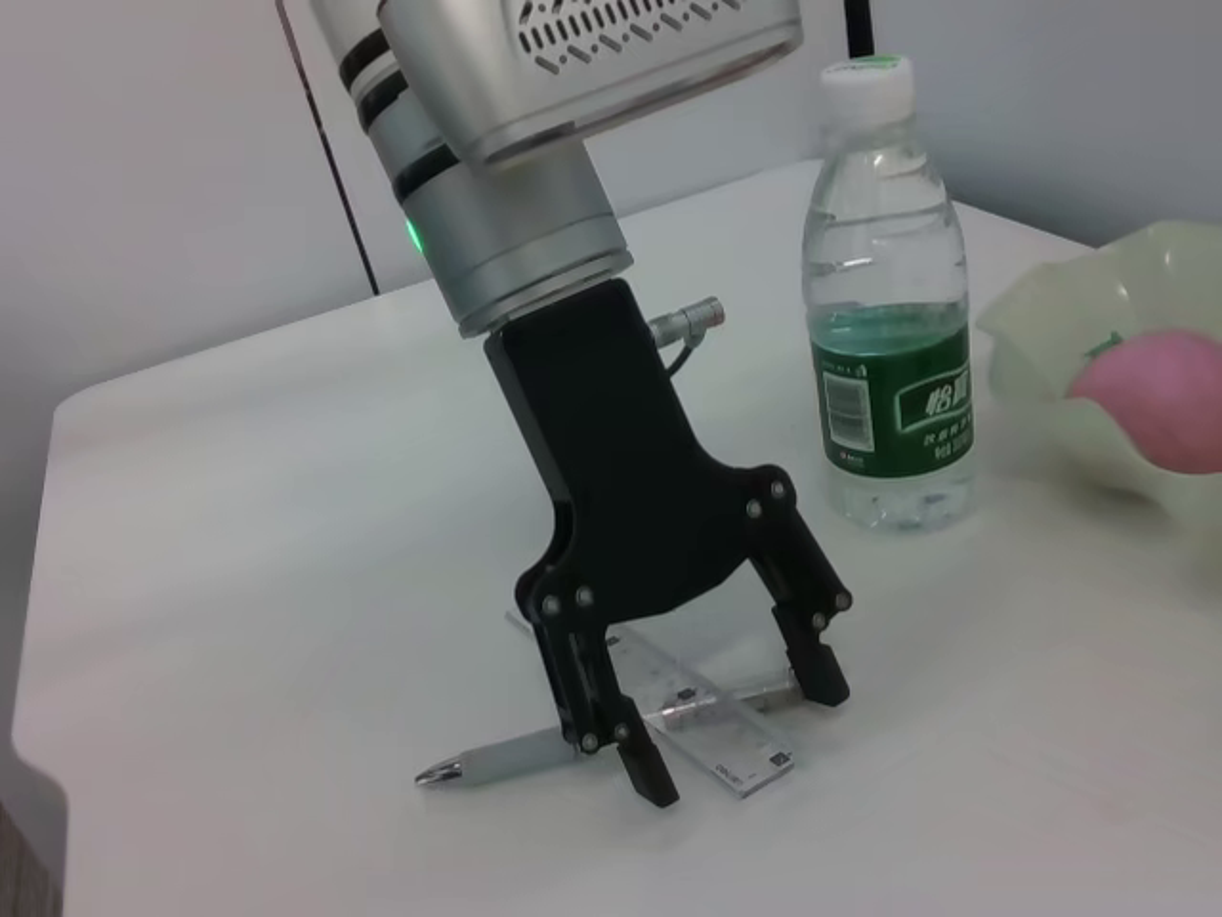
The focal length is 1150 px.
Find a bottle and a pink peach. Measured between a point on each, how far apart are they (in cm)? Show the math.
Bottle: pixel (883, 287), depth ≈ 41.0 cm
Pink peach: pixel (1156, 392), depth ≈ 42.1 cm
Gap across the image ≈ 10.7 cm
Depth gap = 42.1 - 41.0 = 1.1 cm
Total distance = √(gap across the image² + depth gap²) = √(10.7² + 1.1²) = 10.8 cm
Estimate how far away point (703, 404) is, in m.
0.592
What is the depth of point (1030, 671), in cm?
38.2
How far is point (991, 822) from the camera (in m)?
0.333
